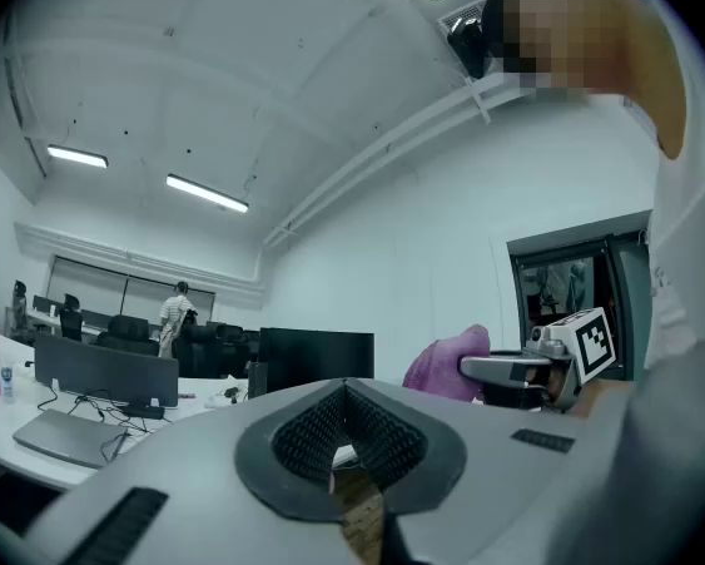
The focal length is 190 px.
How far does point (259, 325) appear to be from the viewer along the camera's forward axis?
396.7 centimetres

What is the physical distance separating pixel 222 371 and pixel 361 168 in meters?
2.859

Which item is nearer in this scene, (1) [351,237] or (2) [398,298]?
(2) [398,298]

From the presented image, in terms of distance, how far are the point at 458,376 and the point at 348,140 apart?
2692 millimetres

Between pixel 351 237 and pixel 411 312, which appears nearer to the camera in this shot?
pixel 411 312

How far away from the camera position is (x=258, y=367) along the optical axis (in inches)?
37.36

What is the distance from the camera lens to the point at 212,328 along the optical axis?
169.2cm

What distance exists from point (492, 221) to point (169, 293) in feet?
16.423

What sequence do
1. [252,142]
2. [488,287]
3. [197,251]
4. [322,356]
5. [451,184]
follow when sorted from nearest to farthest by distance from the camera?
1. [322,356]
2. [488,287]
3. [451,184]
4. [252,142]
5. [197,251]

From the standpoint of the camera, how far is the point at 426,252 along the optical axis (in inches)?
61.39

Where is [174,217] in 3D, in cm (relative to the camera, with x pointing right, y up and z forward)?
(-351.4, 132.3, 279.1)

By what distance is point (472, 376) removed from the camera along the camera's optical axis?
0.193m

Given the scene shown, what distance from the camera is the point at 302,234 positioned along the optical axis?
11.130 ft

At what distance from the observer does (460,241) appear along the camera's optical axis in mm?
1358

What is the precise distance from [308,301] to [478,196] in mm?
2398

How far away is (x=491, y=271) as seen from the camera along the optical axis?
1.142 m

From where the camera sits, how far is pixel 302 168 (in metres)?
2.565

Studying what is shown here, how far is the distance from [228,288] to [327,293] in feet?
8.413

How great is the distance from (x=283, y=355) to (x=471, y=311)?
1.224 metres

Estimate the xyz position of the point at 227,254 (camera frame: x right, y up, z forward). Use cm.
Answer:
(-266.3, 60.0, 356.1)

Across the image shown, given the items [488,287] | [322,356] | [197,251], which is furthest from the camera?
[197,251]

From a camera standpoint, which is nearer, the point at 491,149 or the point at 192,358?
the point at 491,149

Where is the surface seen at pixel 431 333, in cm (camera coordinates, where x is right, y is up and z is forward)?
(61.3, -39.6, 138.2)
